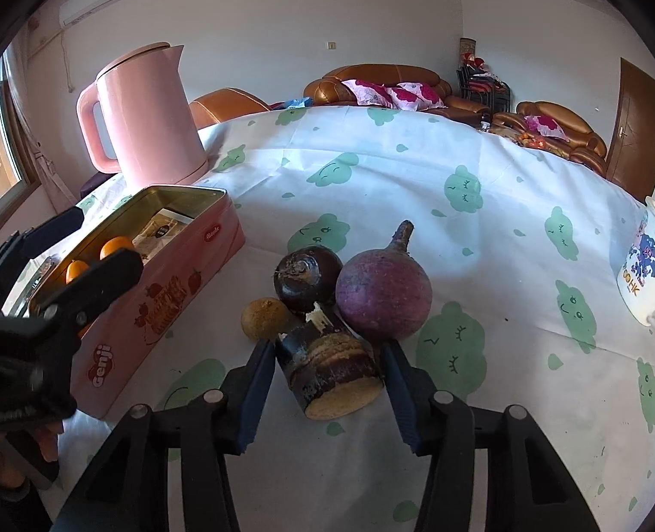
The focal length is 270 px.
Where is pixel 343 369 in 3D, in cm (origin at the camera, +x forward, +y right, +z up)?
(9.6, 0.6, -4.0)

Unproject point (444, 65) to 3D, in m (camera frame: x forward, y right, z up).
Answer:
(2.685, 1.663, 2.898)

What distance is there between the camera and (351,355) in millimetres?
100

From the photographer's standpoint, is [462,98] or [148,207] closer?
[148,207]

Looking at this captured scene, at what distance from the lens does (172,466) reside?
3.53 inches

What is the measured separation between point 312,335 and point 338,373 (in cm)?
2.1

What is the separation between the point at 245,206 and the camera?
260mm

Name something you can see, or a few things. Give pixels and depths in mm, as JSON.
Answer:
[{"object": "purple round root", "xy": [383, 291], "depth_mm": 114}, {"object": "small tan fruit", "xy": [265, 319], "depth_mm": 135}, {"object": "cut dark-skinned stub", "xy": [327, 369], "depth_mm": 96}, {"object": "dark round fruit", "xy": [308, 274], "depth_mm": 148}]

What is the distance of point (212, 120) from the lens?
1.07 metres

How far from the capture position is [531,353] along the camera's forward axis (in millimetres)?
118

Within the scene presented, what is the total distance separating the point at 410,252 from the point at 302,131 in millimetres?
239

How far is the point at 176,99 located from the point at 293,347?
0.36 m

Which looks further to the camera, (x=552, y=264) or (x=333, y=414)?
(x=552, y=264)

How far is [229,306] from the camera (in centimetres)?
16.7

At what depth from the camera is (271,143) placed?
337mm

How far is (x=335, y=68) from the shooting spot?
2230mm

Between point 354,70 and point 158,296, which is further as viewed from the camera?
point 354,70

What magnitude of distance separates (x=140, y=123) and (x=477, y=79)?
405.4cm
